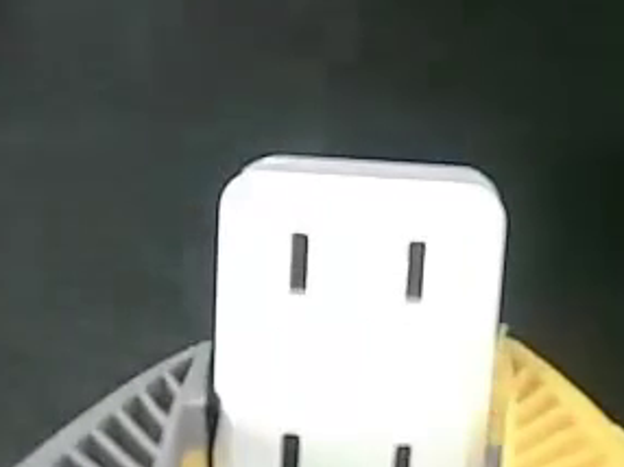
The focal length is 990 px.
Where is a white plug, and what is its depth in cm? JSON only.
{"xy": [358, 269], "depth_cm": 11.0}
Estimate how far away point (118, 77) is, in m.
0.140
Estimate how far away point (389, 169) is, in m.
0.114
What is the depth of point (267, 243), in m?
0.111
